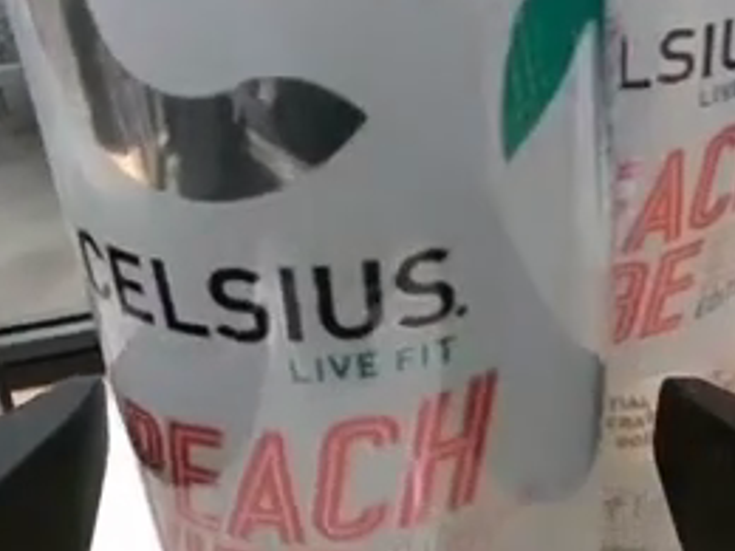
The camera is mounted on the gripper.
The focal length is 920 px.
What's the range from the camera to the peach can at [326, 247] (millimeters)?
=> Approximately 73 millimetres.
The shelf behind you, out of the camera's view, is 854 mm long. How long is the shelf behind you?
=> The shelf behind you is 854 mm long.
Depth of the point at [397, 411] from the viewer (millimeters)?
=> Approximately 81 millimetres.
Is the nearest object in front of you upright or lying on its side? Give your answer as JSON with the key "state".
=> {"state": "upright"}
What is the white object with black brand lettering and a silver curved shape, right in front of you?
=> A Celsius drink can
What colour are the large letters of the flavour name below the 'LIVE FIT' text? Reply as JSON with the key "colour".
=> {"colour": "red"}
